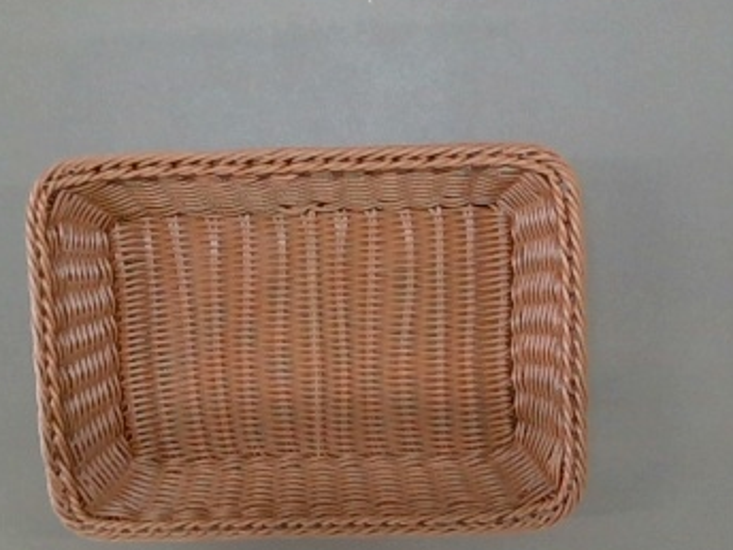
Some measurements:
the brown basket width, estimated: 24.1 cm.
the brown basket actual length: 33.8 cm.
